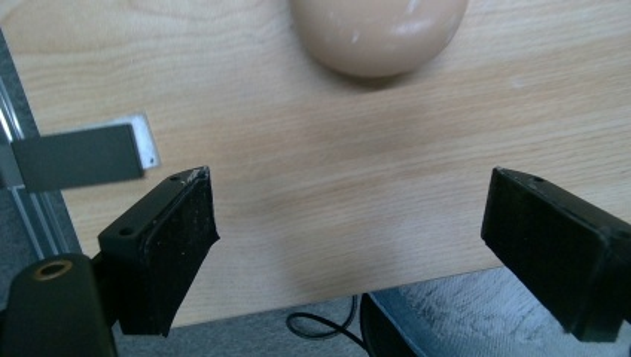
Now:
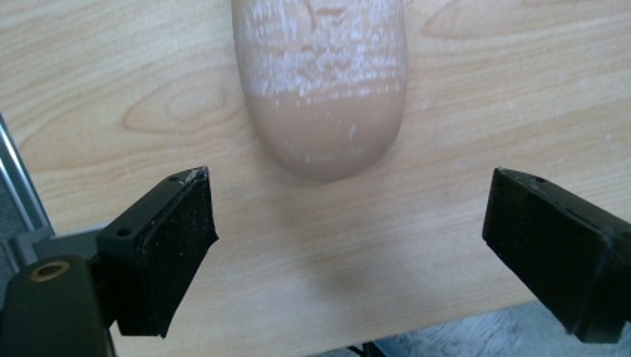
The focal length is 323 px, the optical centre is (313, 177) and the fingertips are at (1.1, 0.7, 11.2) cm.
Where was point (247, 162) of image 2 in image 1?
[275, 61]
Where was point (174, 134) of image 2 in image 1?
[191, 20]
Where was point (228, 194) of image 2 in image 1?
[249, 97]
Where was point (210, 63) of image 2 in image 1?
out of view
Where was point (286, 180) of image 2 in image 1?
[318, 87]
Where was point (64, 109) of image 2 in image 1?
out of view
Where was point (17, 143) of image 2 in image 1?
[1, 17]
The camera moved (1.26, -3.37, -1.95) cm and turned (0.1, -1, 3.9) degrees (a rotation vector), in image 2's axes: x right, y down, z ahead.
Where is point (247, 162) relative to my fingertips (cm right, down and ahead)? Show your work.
Match in image 1: (275, 61)
Lens distortion: small
With the camera's turn undone = (275, 61) rotated by (-0.1, 1, -3.9) degrees = (273, 65)
Disparity in y = 65 - 162 = -97 px
Pixels from centre = 65 - 177 = -112 px
Depth = (focal length * move down - pixels from centre * move ahead) / disparity = (323 * (-3.37) - (-112) * (-1.95)) / (-97) = (-1088.51 - 218.4) / (-97) = -1306.91 / (-97) = 13.5 cm
Right of the camera = (x - centre x) * depth / focal length = (247 - 313) * 13.5 / 323 = -2.8 cm
Down from the camera = (y - centre y) * depth / focal length = (162 - 177) * 13.5 / 323 = -0.6 cm
Offset = (right, down, depth) - fingertips = (-2.8, -0.6, 13.5) - (1.1, 0.7, 11.2) = (-3.9, -1.3, 2.3) cm
Is that point where the fingertips would close? no
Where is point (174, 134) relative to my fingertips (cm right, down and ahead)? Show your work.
Match in image 1: (191, 20)
Lens distortion: small
With the camera's turn undone = (191, 20) rotated by (-0.1, 1, -3.9) degrees = (187, 30)
Disparity in y = 30 - 134 = -104 px
Pixels from centre = 30 - 177 = -147 px
Depth = (focal length * move down - pixels from centre * move ahead) / disparity = (323 * (-3.37) - (-147) * (-1.95)) / (-104) = (-1088.51 - 286.65) / (-104) = -1375.16 / (-104) = 13.2 cm
Right of the camera = (x - centre x) * depth / focal length = (174 - 313) * 13.2 / 323 = -5.7 cm
Down from the camera = (y - centre y) * depth / focal length = (134 - 177) * 13.2 / 323 = -1.8 cm
Offset = (right, down, depth) - fingertips = (-5.7, -1.8, 13.2) - (1.1, 0.7, 11.2) = (-6.8, -2.5, 2.0) cm
Is that point where the fingertips would close? no
